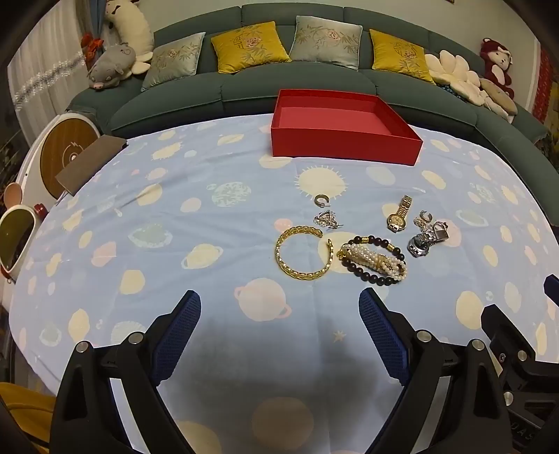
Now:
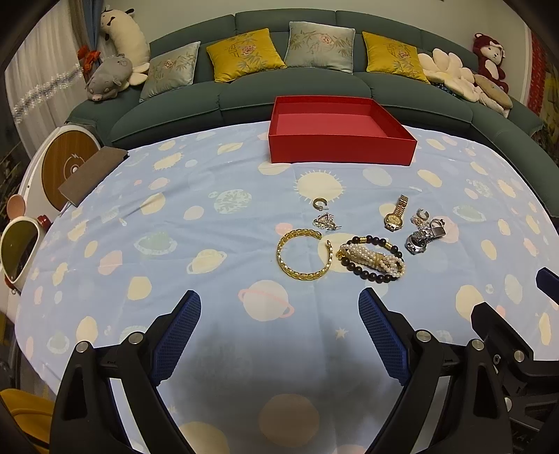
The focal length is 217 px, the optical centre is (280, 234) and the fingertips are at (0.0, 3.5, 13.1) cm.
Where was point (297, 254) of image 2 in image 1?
[297, 252]
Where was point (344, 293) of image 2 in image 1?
[344, 293]
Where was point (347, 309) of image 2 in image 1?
[346, 309]
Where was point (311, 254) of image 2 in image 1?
[311, 252]
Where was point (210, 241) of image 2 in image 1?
[206, 235]
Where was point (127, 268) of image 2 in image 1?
[121, 260]
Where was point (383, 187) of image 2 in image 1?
[387, 186]
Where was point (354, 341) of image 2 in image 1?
[353, 342]
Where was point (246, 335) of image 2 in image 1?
[241, 334]
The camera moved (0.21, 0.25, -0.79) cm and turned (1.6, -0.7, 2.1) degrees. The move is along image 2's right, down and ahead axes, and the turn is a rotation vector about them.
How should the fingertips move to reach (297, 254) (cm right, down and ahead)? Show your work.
Same point in image 1: (297, 252)
Lens distortion: small
Without the rotation = (297, 252) rotated by (-1.6, 0.7, -2.1) degrees = (300, 257)
Disparity in x = 300 - 297 = 3 px, too small to triangulate
Depth by eye ≈ 22.0 cm
Right of the camera = (x - centre x) · depth / focal length = (297 - 280) · 22.0 / 217 = 1.7 cm
Down from the camera = (y - centre y) · depth / focal length = (254 - 234) · 22.0 / 217 = 2.0 cm
Offset = (right, down, depth) - fingertips = (1.7, 2.0, 22.0) - (0.0, 3.5, 13.1) = (1.7, -1.5, 8.9) cm
If I closed now, would that point be between the fingertips? no
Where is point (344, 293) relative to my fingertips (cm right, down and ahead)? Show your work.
Same point in image 1: (344, 293)
Lens distortion: small
Without the rotation = (344, 293) rotated by (-1.6, 0.7, -2.1) degrees = (350, 297)
Disparity in x = 350 - 344 = 6 px, too small to triangulate
Depth by eye ≈ 18.9 cm
Right of the camera ≈ 5.9 cm
Down from the camera ≈ 5.4 cm
Offset = (right, down, depth) - fingertips = (5.9, 5.4, 18.9) - (0.0, 3.5, 13.1) = (5.9, 1.9, 5.8) cm
If I closed now, would that point be between the fingertips? no
